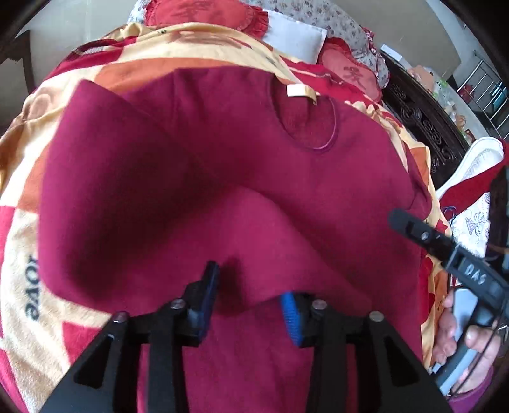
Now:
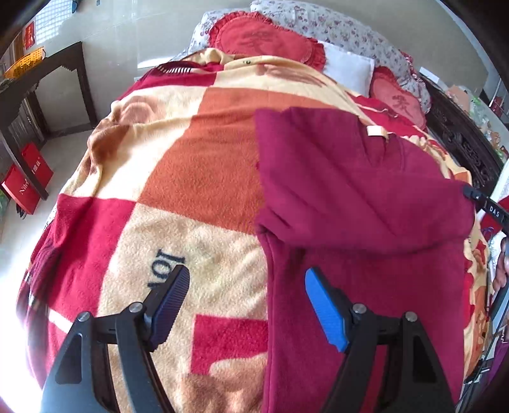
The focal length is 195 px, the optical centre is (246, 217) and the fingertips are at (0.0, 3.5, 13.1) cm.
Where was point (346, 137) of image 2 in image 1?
[251, 98]
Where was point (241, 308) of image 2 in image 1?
[98, 317]
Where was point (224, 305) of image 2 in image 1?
[83, 312]
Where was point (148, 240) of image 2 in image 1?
[23, 245]
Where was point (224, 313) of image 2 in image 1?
[82, 321]
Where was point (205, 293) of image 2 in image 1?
[66, 299]
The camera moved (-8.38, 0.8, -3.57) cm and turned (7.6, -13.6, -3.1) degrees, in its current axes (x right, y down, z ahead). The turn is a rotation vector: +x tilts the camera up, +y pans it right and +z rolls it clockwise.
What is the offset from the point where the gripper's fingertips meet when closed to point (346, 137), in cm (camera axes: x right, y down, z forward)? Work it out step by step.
In image 1: (251, 98)
Lens distortion: too large to triangulate
Depth by eye ≈ 23.0 cm
Right of the camera ≈ 14.1 cm
Down from the camera ≈ -11.1 cm
Offset = (right, down, depth) - fingertips = (14.1, -11.1, 23.0) - (0.0, 3.5, 13.1) = (14.1, -14.6, 9.9) cm
Between the fingers? no
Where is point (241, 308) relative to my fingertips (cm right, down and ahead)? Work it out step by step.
In image 1: (98, 317)
Lens distortion: too large to triangulate
Depth by eye ≈ 14.5 cm
Right of the camera ≈ -0.4 cm
Down from the camera ≈ 7.4 cm
Offset = (right, down, depth) - fingertips = (-0.4, 7.4, 14.5) - (0.0, 3.5, 13.1) = (-0.4, 3.9, 1.4) cm
Between the fingers? no
